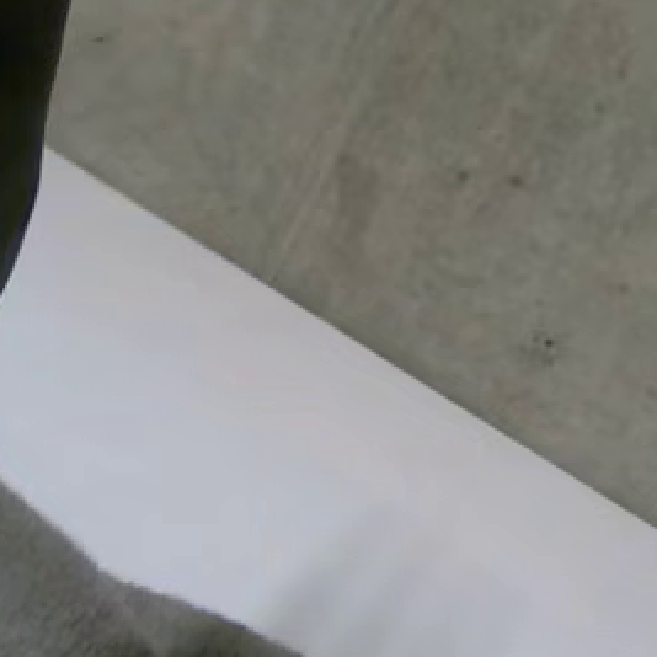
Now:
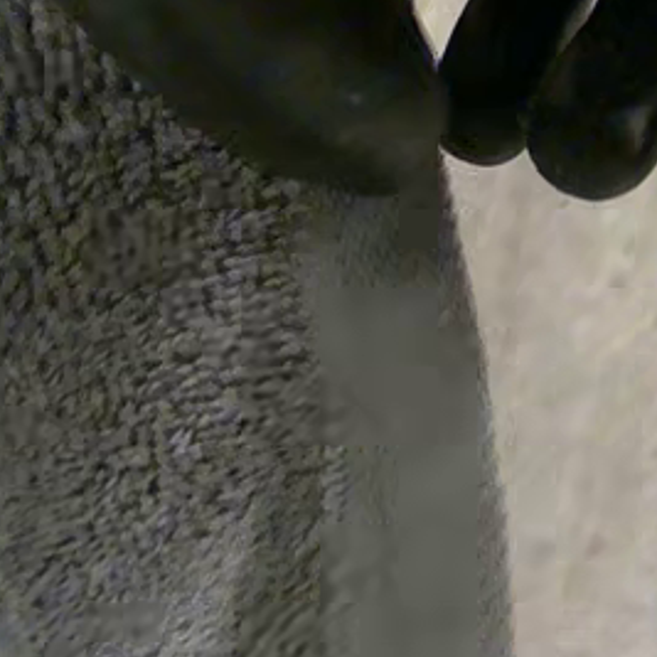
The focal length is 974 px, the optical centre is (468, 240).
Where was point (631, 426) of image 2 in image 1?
[582, 75]
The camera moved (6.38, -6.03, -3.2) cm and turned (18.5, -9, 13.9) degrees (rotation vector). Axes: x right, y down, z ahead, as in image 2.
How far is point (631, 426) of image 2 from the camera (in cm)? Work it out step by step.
In image 1: (582, 75)
Lens distortion: small
Corrected for the turn = (582, 75) rotated by (-18.5, 9, -13.9) degrees = (734, 347)
Parallax in x = 734 - 631 = 103 px
Pixels from centre = 734 - 468 = 266 px
Depth = (focal length · move right - pixels from centre · move ahead) / parallax = (974 · 6.38 - 266 · (-3.2)) / 103 = (6214.12 - (-851.2)) / 103 = 7065.32 / 103 = 68.6 cm
